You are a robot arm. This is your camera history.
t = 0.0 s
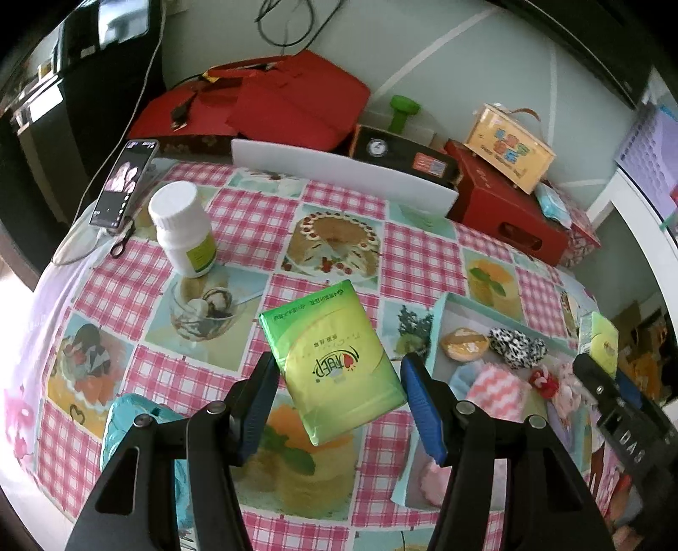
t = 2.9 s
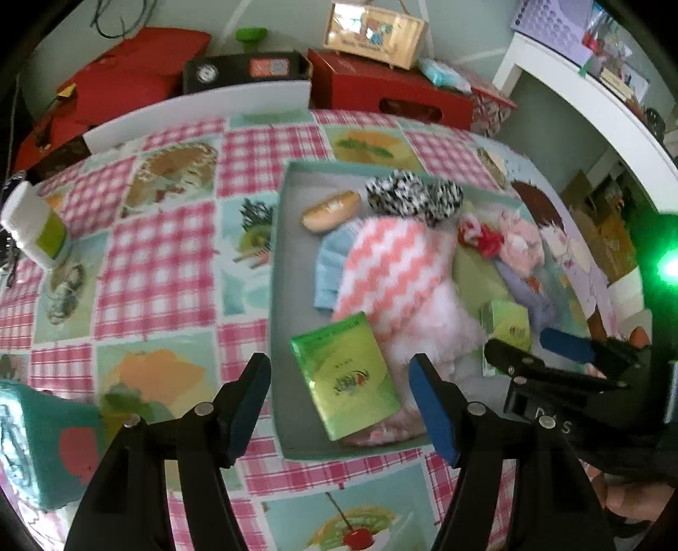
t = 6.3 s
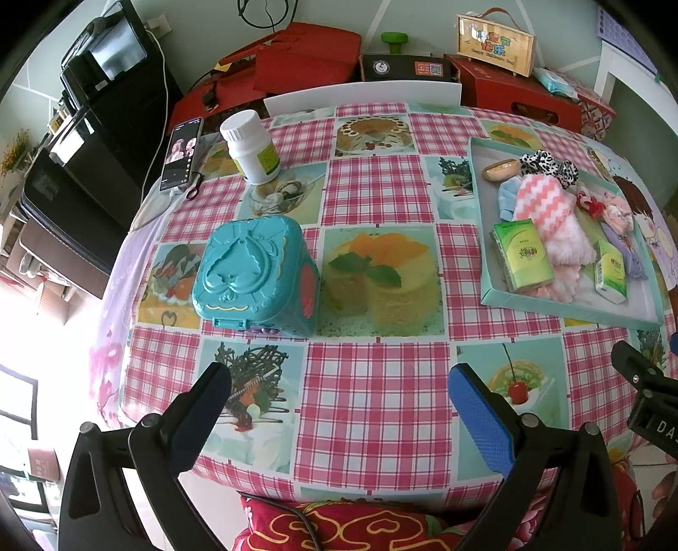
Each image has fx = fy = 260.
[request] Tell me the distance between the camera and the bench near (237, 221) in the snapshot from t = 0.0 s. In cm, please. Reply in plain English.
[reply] I'd say 31.3 cm.
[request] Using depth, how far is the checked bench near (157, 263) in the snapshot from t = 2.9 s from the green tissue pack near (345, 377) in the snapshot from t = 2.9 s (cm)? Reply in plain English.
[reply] About 17.8 cm.
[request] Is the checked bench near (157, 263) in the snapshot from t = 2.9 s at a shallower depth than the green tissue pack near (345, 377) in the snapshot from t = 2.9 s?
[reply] no
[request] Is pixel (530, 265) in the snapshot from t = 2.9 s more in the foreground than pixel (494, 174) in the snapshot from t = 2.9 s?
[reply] yes
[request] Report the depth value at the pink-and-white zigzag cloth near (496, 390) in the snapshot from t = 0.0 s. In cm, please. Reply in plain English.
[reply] Its depth is about 20.5 cm.
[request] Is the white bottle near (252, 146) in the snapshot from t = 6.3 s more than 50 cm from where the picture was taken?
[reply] no
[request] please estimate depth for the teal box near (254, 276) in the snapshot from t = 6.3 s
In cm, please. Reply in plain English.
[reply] Roughly 15.6 cm.
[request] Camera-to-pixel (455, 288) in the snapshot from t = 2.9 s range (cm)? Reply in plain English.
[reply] About 16.5 cm from the camera.
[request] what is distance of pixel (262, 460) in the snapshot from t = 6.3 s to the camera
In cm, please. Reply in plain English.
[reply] It's 17.8 cm away.
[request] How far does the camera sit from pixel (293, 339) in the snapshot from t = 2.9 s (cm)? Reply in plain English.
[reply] I'd estimate 14.1 cm.
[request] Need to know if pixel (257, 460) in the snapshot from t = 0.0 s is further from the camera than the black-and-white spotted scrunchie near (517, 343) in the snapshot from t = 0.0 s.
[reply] no
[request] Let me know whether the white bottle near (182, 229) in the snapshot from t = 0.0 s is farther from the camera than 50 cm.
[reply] no
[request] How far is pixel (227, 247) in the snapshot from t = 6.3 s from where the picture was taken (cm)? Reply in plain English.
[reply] The camera is 17.3 cm from pixel (227, 247) in the snapshot from t = 6.3 s.
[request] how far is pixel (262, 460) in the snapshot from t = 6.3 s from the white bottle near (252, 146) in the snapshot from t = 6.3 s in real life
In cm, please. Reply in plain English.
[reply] It comes to 33.4 cm.
